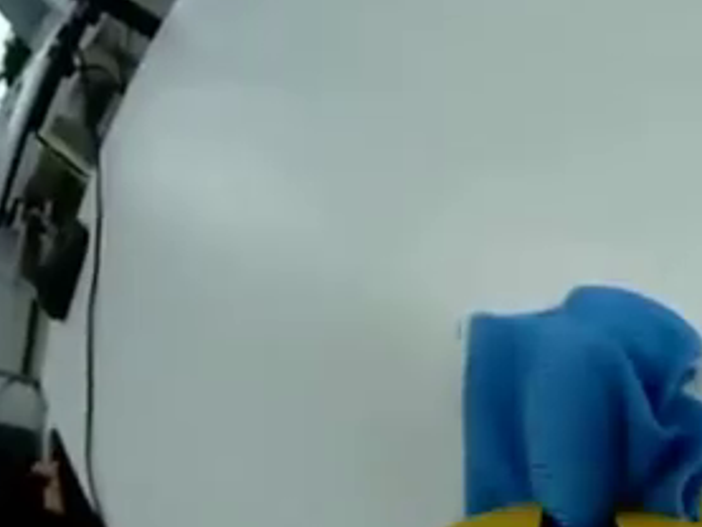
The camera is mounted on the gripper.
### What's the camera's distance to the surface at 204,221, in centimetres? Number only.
30.9

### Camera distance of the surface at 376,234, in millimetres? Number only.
204

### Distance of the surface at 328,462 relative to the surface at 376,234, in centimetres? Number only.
8.7

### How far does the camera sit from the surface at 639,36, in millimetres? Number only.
148

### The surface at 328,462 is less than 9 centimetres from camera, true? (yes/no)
no

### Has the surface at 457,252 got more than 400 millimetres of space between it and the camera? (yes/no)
no

